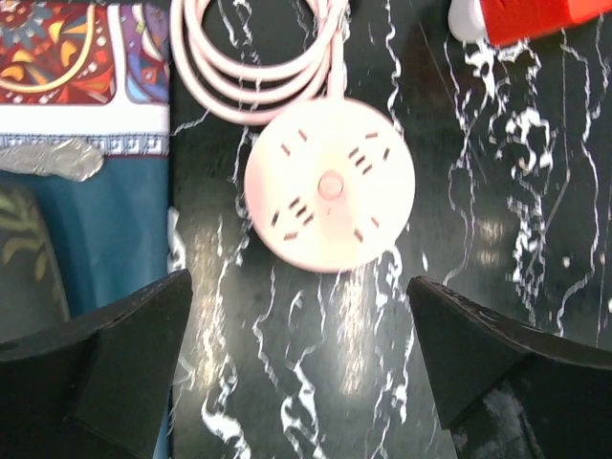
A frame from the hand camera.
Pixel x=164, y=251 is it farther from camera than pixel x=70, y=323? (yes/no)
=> Yes
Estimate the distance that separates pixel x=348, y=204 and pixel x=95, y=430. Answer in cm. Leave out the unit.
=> 16.7
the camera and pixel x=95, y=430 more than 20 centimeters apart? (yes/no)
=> No
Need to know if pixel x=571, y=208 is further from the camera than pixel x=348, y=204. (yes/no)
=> Yes
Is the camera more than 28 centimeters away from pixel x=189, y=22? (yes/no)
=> No
